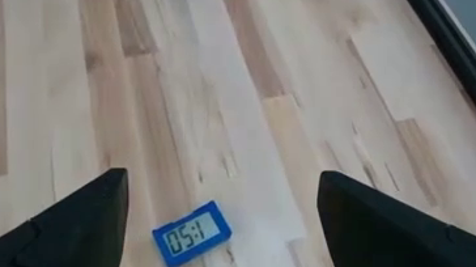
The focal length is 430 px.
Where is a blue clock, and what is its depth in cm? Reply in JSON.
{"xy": [194, 233], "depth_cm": 36.7}
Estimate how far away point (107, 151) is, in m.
0.420
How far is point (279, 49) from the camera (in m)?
0.486
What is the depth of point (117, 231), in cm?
9.4
